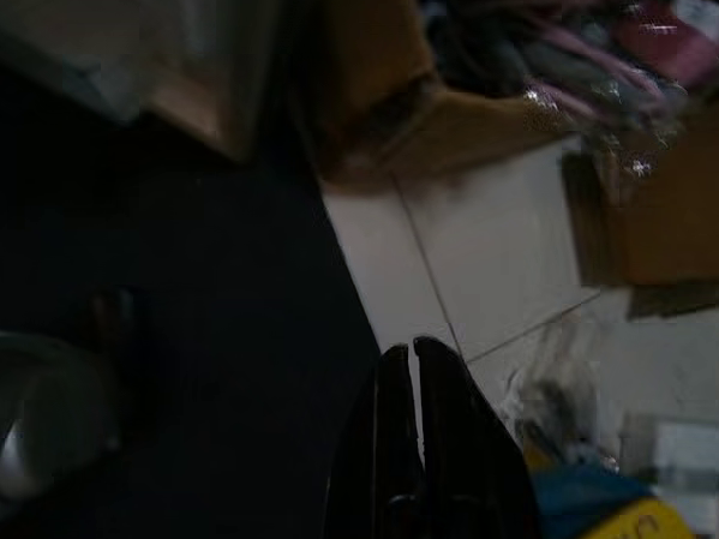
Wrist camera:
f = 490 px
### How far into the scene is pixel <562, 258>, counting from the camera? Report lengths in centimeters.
76.2 centimeters

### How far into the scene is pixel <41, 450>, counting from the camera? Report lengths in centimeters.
28.5 centimeters

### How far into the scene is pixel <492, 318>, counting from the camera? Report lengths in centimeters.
72.2 centimeters

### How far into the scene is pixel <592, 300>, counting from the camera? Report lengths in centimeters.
76.2 centimeters

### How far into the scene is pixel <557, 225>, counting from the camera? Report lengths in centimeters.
76.8 centimeters

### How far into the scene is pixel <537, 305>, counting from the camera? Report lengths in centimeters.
73.7 centimeters

